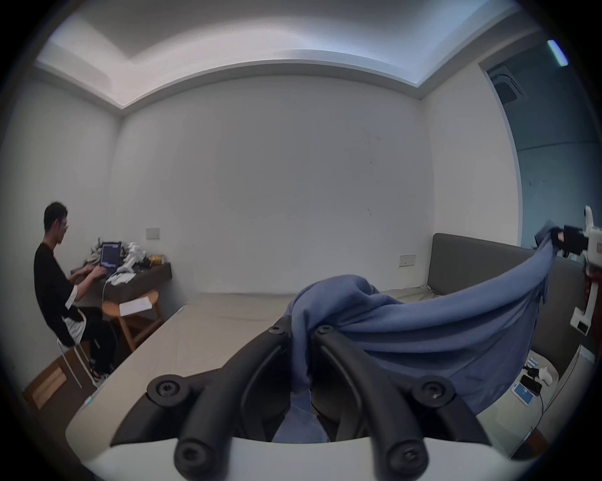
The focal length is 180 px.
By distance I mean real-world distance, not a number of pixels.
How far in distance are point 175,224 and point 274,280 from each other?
93.3 centimetres

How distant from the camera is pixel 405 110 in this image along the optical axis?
1157mm

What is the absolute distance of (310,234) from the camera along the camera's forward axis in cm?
127.4

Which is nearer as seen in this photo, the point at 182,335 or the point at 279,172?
the point at 182,335

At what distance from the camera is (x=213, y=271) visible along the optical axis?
50.26 inches

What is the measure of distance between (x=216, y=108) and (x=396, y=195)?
1644 millimetres

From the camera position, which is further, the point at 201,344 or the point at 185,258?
the point at 185,258

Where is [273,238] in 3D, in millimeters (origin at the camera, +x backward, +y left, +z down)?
(-1264, 198, -20)

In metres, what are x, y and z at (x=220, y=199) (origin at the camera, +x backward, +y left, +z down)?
(-1.207, 0.596, -0.306)

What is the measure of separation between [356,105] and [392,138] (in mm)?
409

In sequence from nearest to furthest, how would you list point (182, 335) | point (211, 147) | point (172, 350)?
point (172, 350), point (182, 335), point (211, 147)

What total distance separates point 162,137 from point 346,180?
5.432 feet

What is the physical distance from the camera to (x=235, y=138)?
3.759ft

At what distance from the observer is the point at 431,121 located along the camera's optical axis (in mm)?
1112

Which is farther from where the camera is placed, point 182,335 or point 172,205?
point 172,205

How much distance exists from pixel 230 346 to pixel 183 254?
0.900 meters

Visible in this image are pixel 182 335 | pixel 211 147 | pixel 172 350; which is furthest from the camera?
pixel 211 147

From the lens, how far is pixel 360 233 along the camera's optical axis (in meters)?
1.292

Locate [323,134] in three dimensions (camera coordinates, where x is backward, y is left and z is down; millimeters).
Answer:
(-1177, -169, -804)

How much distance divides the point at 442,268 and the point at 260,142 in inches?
68.90

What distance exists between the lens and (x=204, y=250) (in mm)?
1252

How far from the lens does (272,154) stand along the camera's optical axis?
118.1cm

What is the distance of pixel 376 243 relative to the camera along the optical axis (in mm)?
1308
